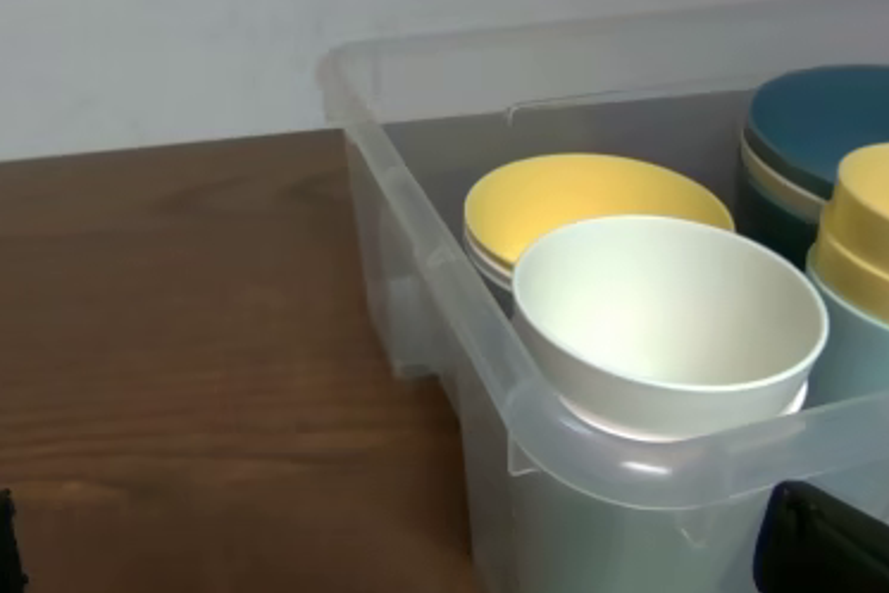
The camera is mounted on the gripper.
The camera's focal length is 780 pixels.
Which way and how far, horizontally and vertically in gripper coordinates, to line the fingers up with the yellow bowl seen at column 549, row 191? 8.7 cm right and 6.7 cm down
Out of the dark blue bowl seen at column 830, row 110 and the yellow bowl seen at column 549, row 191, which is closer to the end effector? yellow bowl
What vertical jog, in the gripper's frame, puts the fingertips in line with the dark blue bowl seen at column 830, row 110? 4.1 cm down
